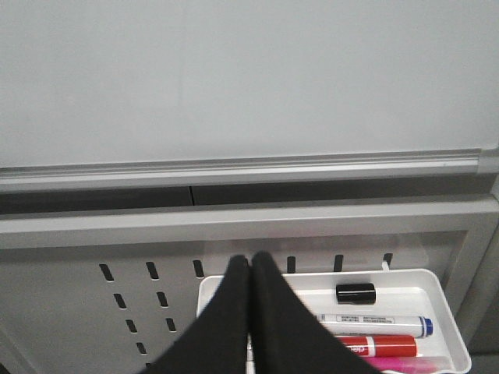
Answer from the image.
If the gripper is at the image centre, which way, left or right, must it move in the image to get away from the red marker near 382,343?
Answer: Left
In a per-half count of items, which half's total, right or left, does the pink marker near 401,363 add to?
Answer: Right
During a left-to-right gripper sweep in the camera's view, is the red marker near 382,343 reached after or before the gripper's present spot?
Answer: After
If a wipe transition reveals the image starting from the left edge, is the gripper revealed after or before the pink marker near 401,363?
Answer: Before
